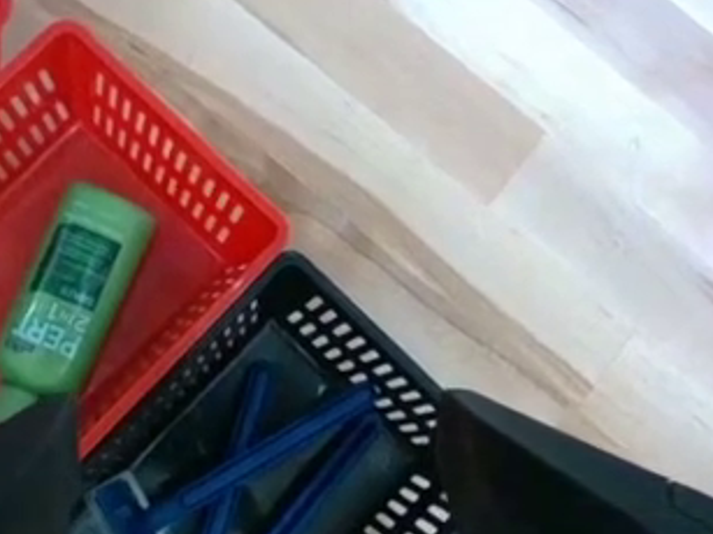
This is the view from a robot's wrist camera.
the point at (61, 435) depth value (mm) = 88
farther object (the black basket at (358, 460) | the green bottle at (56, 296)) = black basket
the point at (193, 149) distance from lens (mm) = 260
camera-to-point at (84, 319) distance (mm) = 269
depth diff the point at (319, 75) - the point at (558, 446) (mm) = 247
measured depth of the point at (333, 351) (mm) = 299
